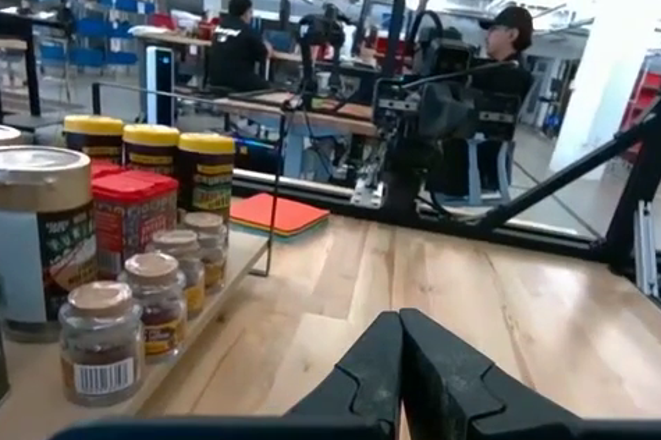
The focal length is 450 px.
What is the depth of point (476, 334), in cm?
46.1
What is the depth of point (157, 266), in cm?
27.0
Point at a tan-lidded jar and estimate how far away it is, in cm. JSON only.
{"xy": [152, 275], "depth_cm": 26.2}
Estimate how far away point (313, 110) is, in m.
2.13
